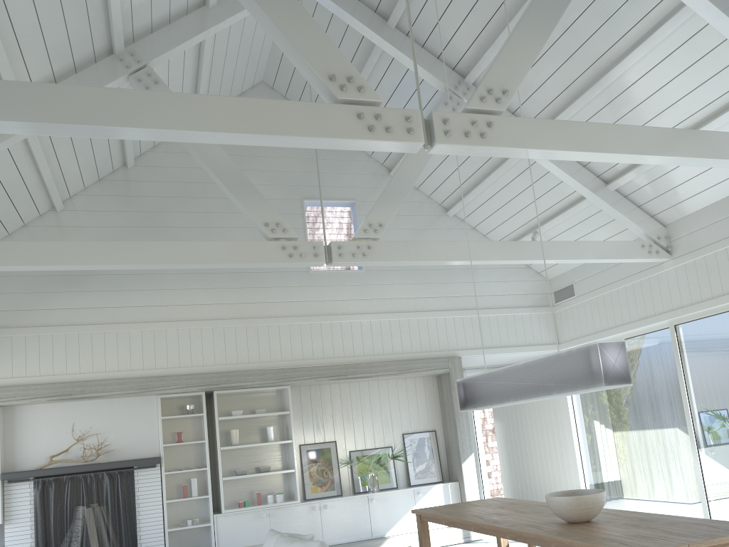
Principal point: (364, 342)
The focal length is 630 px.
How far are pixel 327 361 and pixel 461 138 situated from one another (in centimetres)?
466

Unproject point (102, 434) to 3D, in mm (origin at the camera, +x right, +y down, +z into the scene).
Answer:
(-2992, 1045, 7158)

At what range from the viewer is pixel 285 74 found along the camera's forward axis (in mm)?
8087

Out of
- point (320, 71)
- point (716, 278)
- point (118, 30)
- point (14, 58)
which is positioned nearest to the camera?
point (320, 71)

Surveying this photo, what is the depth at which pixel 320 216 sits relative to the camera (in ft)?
39.7

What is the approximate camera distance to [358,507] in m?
7.87

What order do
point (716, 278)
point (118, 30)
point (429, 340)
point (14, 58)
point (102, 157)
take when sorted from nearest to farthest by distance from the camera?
point (14, 58), point (118, 30), point (716, 278), point (102, 157), point (429, 340)

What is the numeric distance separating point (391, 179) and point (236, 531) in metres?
4.39

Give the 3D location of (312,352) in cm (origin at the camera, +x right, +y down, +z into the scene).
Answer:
(-67, 13, 798)

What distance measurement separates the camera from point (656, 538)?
10.9 ft

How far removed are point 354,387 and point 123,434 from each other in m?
2.93

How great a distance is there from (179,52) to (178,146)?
7.21 ft

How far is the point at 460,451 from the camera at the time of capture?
8.27 metres

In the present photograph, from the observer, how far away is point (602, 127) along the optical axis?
4052 millimetres

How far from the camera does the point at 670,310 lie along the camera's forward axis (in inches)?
281

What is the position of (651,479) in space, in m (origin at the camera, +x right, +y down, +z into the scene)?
(3.50, 1.67, 7.66)

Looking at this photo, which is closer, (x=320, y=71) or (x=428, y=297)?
(x=320, y=71)

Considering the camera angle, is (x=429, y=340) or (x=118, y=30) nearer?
(x=118, y=30)

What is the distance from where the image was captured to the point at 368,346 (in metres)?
8.23

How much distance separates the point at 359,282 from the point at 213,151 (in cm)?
312

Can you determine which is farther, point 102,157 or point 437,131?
point 102,157

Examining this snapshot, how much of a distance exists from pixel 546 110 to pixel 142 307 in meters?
5.03

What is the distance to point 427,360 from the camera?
836cm
